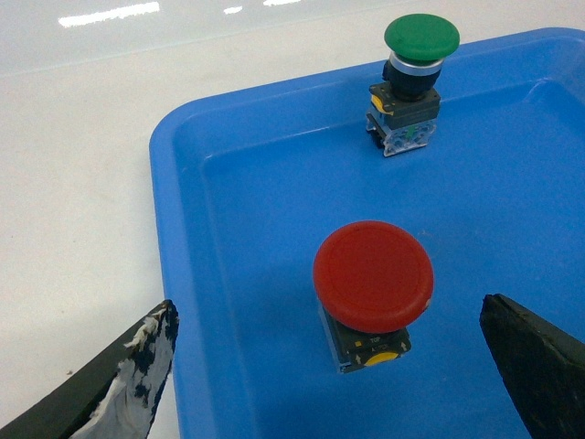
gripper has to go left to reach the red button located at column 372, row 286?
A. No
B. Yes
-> A. No
